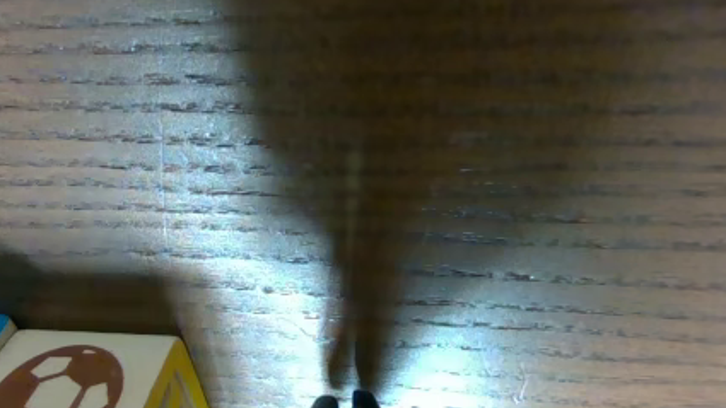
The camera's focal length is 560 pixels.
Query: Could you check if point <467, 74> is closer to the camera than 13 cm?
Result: yes
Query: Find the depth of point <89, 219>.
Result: 7.9 cm
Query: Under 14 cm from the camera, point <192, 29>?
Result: yes
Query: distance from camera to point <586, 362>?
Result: 8.6 cm
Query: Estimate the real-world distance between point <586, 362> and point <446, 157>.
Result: 4.2 cm
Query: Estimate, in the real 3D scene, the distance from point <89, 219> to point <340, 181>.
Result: 3.8 cm
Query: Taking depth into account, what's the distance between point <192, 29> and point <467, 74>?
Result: 3.1 cm
